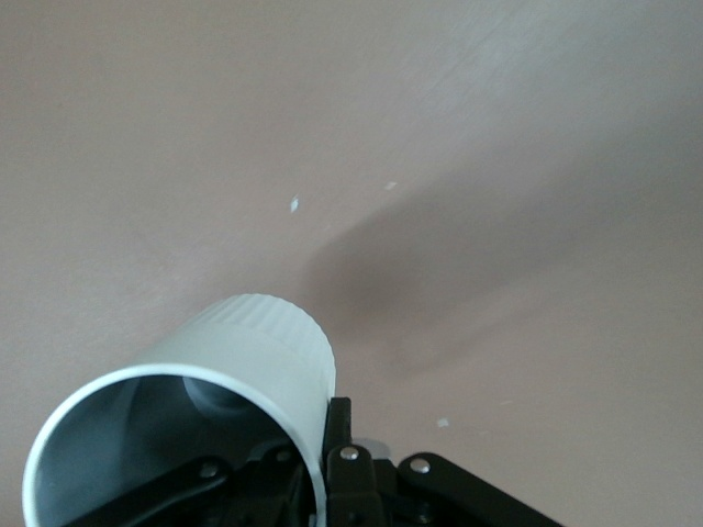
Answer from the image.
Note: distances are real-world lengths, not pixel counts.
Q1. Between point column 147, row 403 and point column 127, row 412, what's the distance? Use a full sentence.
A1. Point column 147, row 403 and point column 127, row 412 are 11 millimetres apart.

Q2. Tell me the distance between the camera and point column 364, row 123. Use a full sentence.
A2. The picture puts point column 364, row 123 at a depth of 256 millimetres.

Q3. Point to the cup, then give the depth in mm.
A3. column 221, row 374, 106 millimetres

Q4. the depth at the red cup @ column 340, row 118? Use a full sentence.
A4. This image doesn't seem to have a red cup in it.

